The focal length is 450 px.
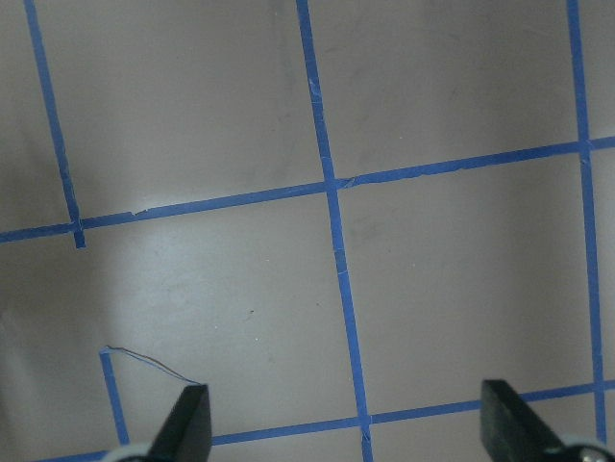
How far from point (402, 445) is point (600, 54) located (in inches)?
16.52

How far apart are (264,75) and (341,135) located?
8.8 centimetres

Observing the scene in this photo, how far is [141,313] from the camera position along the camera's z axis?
440 millimetres

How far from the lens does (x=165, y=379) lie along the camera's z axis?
1.475 feet

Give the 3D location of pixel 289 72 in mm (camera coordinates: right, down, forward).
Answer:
(-18, -144, 407)

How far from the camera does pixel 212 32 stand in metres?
0.40

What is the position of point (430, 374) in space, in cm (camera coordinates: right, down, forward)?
(12.2, 14.4, 44.8)

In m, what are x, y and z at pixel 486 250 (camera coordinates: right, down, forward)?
(0.170, 0.019, 0.429)

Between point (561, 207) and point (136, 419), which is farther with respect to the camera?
point (136, 419)

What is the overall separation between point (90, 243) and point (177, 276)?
0.09m

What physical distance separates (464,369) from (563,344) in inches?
3.96

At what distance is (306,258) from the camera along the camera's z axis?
0.43 metres

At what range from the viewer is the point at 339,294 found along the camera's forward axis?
436 mm

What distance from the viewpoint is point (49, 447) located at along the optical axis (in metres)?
0.46

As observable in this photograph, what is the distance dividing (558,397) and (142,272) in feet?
1.42

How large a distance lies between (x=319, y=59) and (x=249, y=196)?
0.14 meters

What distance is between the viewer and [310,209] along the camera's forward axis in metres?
0.42

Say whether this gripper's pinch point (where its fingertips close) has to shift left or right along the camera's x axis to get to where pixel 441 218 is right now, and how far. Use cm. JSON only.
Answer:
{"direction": "right", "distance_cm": 11.4}

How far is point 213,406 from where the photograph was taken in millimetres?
454

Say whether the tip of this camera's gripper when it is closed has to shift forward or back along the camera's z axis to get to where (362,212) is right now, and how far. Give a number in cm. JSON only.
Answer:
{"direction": "forward", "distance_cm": 26.5}

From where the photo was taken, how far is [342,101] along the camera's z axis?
410mm

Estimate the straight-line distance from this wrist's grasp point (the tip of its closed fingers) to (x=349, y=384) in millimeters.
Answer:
307

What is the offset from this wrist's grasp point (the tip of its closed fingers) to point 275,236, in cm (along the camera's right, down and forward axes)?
(-4.5, -5.3, 26.8)
